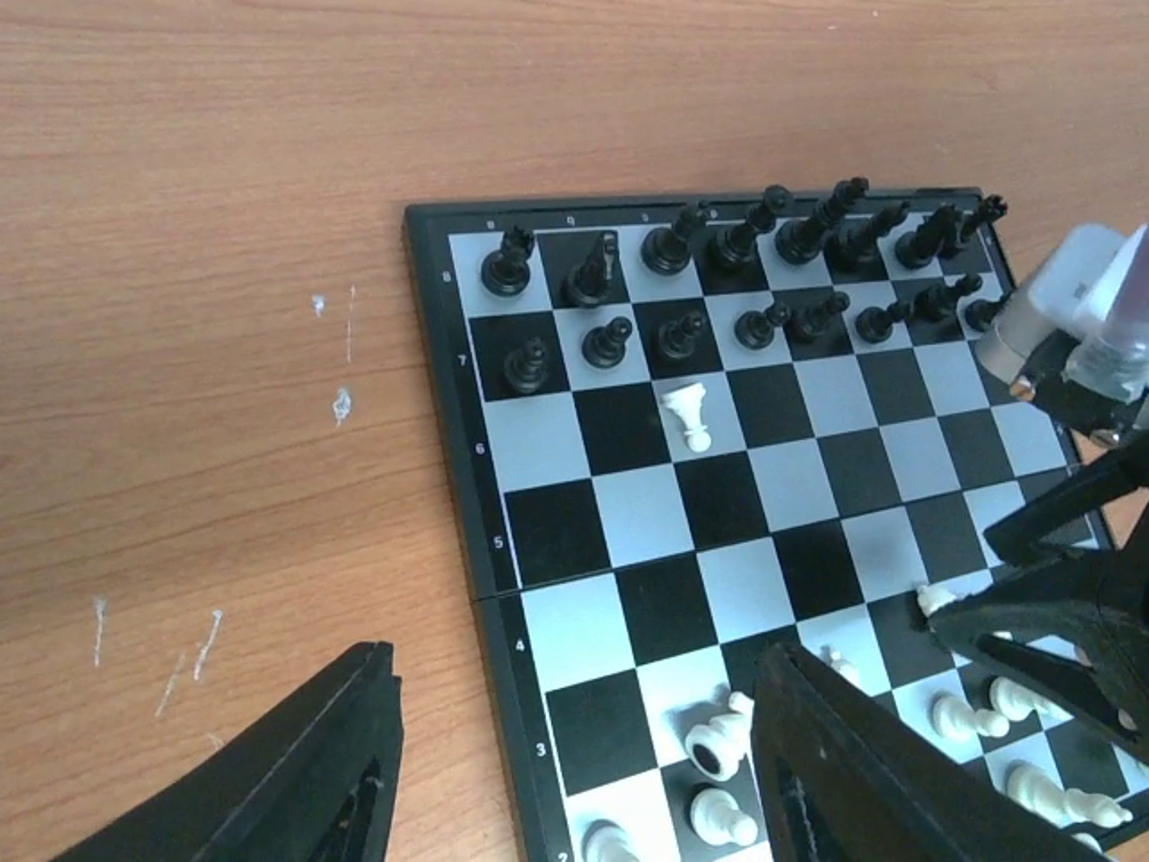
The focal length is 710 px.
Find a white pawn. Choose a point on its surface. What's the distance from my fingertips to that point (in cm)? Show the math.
Where the fingertips would meet: pixel (578, 689), depth ≈ 9.5 cm
White pawn: pixel (684, 403), depth ≈ 25.0 cm
Ahead = object depth - fingertip depth = 25.0 - 9.5 = 15.5 cm
Right of the fingertips ≈ 4.0 cm
Down from the fingertips ≈ -4.5 cm
Straight-line distance = √(ahead² + right² + down²) = √(15.5² + 4.0² + (-4.5)²) = 16.6 cm
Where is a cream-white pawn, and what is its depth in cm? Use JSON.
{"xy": [956, 719], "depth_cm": 24.9}
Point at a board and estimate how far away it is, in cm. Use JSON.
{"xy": [640, 564], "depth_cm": 24.0}
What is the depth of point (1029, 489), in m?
0.299
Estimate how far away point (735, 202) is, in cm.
29.6
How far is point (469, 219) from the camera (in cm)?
25.8
